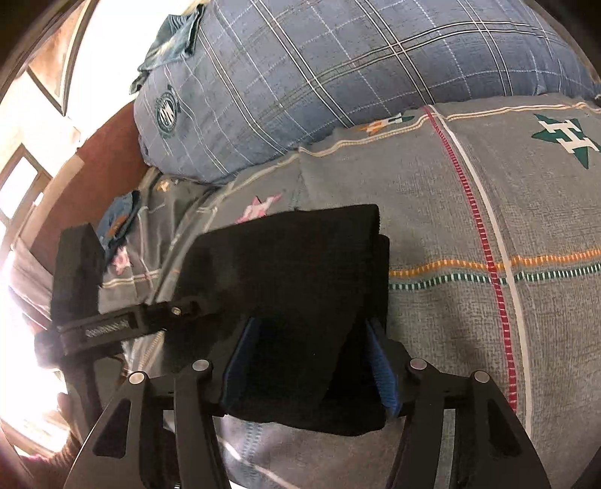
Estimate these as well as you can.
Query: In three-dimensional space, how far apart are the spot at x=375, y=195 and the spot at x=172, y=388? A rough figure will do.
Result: Close to 19 centimeters.
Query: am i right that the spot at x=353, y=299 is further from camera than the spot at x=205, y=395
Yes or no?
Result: yes
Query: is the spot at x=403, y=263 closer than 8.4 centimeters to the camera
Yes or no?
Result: no
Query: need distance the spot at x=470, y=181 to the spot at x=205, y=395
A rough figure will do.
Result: Around 20 centimeters, point to point.
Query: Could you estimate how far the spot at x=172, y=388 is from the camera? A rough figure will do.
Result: The spot at x=172, y=388 sits about 7 centimeters away.
